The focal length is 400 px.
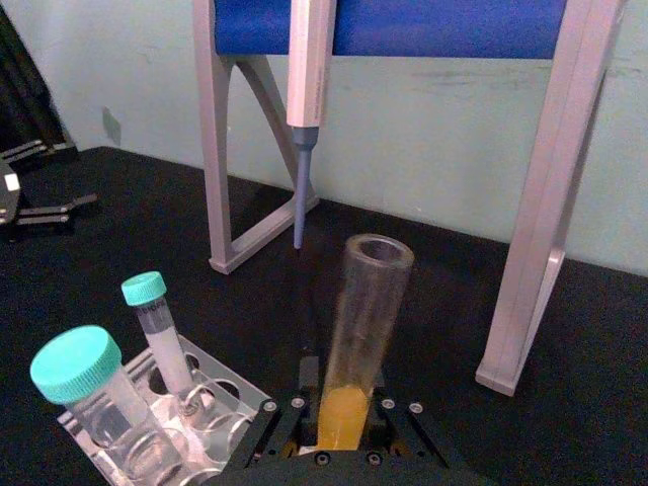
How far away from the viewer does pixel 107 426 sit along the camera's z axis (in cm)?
18.8

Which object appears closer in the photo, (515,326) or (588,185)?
(515,326)

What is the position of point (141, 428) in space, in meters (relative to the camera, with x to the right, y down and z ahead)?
(-0.092, 0.095, 0.202)

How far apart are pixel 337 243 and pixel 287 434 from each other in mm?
327

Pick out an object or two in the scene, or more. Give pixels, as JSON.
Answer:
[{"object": "tube", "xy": [365, 324]}]

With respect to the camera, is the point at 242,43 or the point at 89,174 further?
the point at 89,174

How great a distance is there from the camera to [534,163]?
21.5 cm

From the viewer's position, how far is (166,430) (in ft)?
0.72

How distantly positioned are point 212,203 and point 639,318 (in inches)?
15.01

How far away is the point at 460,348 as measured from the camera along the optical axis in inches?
12.13

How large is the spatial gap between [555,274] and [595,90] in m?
0.19

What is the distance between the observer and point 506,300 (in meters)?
0.25

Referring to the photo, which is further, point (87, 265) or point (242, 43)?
point (87, 265)

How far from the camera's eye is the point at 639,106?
0.29 meters

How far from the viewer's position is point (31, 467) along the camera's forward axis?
267mm

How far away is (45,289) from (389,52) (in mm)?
428

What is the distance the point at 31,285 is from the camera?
0.44m

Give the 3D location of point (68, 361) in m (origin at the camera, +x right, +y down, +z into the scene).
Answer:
(-0.111, 0.052, 0.173)
